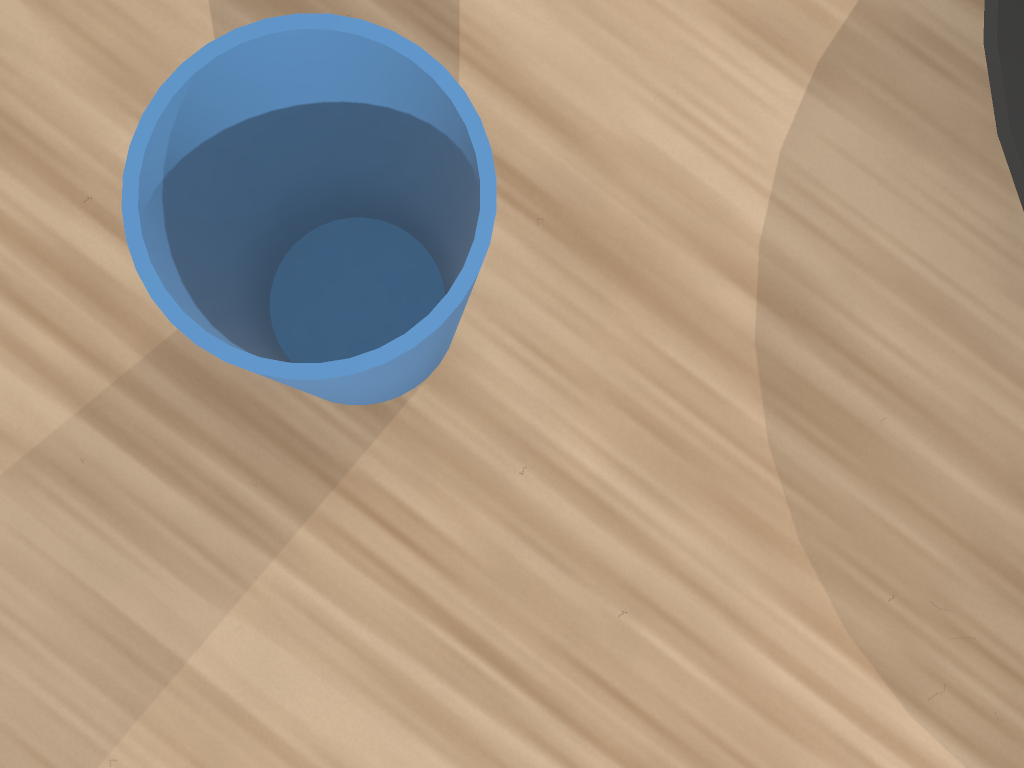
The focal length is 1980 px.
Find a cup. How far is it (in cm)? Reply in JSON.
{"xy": [312, 204], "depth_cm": 45.5}
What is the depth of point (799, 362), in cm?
47.0
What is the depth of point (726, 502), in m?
0.466
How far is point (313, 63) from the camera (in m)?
0.378
